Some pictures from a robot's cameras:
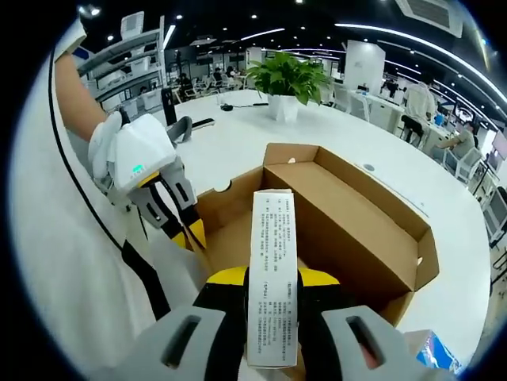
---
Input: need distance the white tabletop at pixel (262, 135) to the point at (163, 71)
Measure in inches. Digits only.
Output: 70.0
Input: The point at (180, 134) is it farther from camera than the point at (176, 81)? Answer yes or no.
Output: no
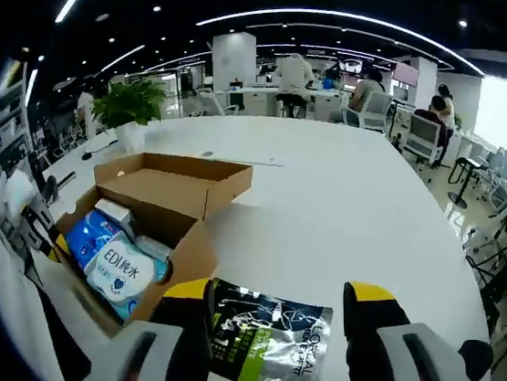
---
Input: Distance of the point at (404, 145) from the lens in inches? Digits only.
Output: 78.5
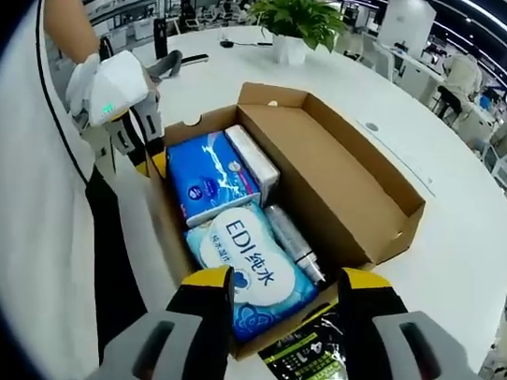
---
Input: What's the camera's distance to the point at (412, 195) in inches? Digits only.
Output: 8.8
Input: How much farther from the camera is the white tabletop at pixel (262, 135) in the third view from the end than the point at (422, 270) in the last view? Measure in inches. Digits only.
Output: 14.5
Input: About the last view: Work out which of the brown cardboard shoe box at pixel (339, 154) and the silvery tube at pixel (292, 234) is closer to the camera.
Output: silvery tube
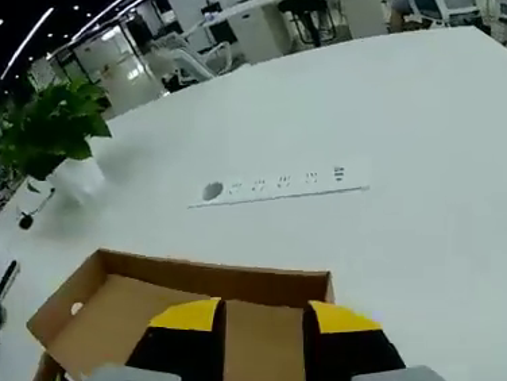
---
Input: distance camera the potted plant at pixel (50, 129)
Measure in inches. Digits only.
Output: 21.2
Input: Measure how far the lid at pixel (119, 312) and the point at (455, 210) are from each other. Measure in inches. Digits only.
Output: 15.9
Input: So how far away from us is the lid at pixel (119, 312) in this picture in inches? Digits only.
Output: 10.9
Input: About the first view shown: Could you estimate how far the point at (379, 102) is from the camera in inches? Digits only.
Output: 85.4
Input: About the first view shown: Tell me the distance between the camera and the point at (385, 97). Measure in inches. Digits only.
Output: 144.7
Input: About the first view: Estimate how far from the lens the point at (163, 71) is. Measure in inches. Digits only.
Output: 48.8
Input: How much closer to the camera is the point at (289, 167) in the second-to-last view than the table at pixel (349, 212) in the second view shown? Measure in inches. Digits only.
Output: 4.6
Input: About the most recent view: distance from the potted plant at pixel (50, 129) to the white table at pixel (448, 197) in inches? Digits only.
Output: 30.6
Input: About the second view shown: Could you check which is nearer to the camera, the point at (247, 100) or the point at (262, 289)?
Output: point at (262, 289)
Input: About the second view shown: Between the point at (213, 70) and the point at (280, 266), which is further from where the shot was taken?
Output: point at (213, 70)
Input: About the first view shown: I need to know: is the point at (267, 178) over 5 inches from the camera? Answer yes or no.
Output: yes
